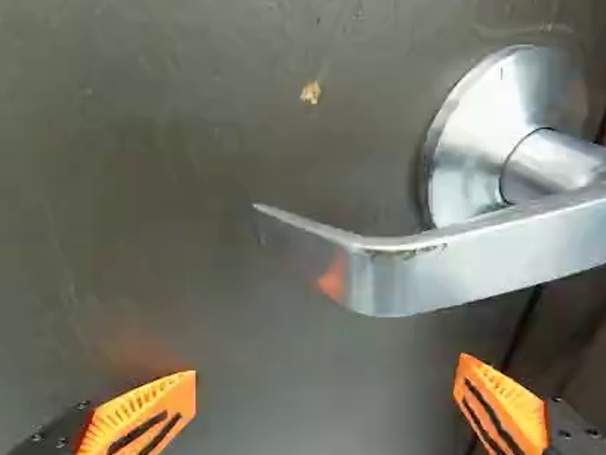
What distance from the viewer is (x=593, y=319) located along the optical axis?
181mm

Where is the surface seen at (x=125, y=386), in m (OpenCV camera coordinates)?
(-0.079, 0.071, 0.152)

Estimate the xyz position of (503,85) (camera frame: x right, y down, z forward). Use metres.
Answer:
(0.081, -0.057, 0.151)

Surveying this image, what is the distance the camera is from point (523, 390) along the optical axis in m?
0.133

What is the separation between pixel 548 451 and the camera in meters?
0.101

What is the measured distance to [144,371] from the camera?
15.2cm

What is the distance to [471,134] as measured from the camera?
153mm

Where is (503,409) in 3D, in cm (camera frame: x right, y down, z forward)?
(7.8, 7.1, 12.6)

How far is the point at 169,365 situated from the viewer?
154 millimetres

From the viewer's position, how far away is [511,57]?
14.9 cm

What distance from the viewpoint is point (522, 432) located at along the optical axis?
0.112 metres

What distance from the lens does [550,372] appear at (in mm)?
205
